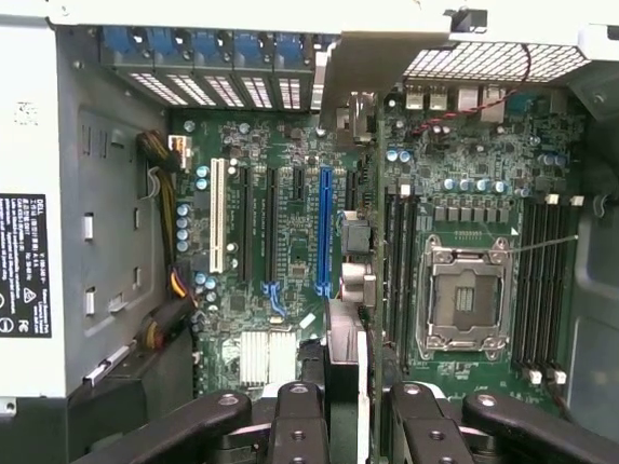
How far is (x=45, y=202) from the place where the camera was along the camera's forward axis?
18.7cm

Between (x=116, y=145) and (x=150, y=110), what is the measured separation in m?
0.058

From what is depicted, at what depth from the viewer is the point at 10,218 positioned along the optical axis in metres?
0.186

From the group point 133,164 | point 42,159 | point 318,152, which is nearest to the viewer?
point 42,159

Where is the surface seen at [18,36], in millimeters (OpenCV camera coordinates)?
(-121, -82, 180)

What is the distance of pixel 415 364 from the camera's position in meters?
0.343

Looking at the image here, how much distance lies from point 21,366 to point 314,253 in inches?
7.90

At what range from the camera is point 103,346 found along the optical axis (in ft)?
0.758

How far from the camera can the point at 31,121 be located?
18.4cm

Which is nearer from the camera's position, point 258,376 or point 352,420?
point 352,420

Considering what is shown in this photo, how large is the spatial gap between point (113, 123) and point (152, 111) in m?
0.061

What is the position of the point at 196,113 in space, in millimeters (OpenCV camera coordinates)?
(-86, -90, 326)

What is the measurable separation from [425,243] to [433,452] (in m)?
0.268

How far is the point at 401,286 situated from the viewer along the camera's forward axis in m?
0.337

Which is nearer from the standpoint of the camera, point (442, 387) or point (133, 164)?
point (133, 164)

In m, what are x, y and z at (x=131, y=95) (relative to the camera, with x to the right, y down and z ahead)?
(-0.107, -0.082, 0.258)

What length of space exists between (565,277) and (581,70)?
167 millimetres

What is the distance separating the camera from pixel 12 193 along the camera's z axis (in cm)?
18.6

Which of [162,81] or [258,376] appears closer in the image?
[162,81]

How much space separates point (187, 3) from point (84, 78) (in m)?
0.067

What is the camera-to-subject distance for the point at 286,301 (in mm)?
338

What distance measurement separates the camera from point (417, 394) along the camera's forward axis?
0.108m

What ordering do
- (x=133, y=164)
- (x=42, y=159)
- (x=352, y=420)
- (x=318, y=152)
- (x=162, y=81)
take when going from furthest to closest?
1. (x=318, y=152)
2. (x=133, y=164)
3. (x=162, y=81)
4. (x=42, y=159)
5. (x=352, y=420)
